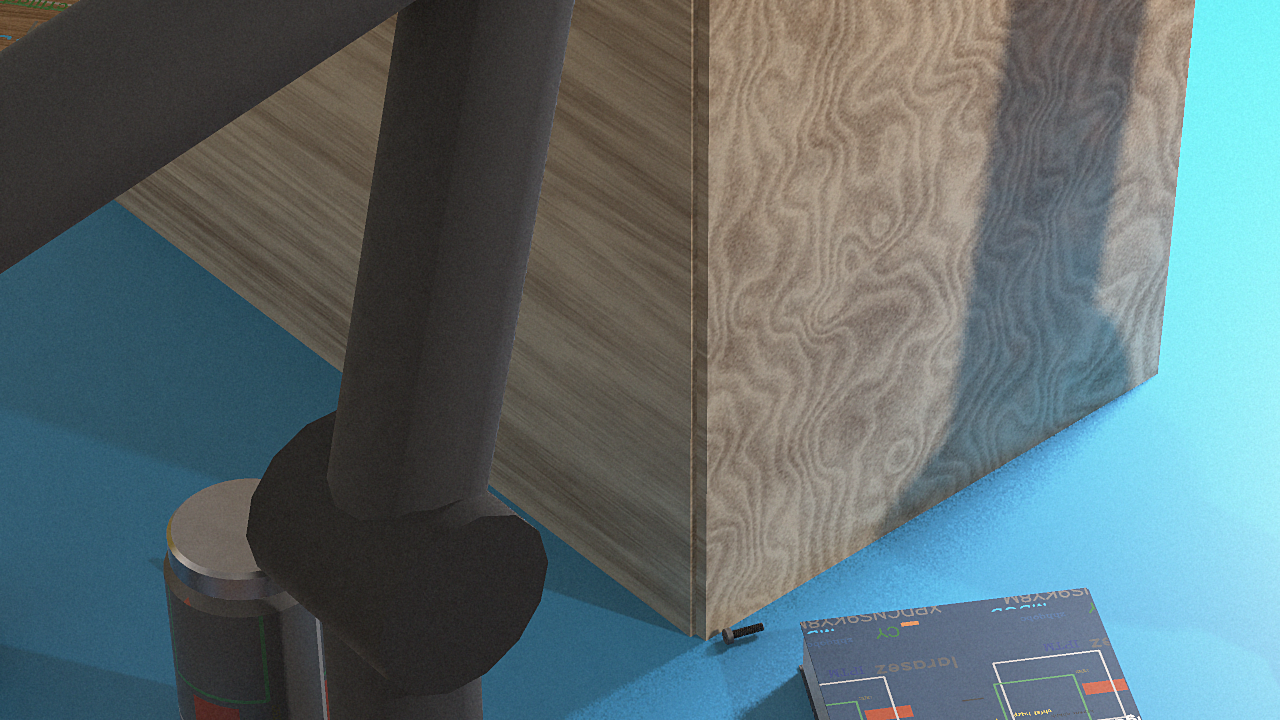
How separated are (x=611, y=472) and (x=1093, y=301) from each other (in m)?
0.258

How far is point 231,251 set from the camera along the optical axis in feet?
6.095

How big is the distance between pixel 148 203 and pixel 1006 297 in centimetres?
48.2

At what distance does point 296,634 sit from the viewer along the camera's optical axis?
1509 millimetres

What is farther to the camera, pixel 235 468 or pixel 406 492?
pixel 235 468

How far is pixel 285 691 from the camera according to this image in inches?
59.99

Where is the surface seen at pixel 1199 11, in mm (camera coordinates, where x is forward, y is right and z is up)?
(2081, 319, 199)

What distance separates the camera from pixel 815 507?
166.7 centimetres

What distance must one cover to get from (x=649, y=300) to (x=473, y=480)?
0.215 m

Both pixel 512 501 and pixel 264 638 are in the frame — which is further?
pixel 512 501

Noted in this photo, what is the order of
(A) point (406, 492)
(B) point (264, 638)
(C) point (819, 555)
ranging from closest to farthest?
(A) point (406, 492), (B) point (264, 638), (C) point (819, 555)

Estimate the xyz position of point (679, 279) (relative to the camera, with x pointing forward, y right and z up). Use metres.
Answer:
(1.545, 0.017, 0.034)

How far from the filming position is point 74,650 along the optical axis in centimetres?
165.6

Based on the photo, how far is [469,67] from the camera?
1.282 metres

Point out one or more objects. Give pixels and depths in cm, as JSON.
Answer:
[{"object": "bolt", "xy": [740, 632], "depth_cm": 165.5}]

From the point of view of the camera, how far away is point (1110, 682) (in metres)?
1.595

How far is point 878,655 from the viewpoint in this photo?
1.610 metres

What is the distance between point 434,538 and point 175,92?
226 mm
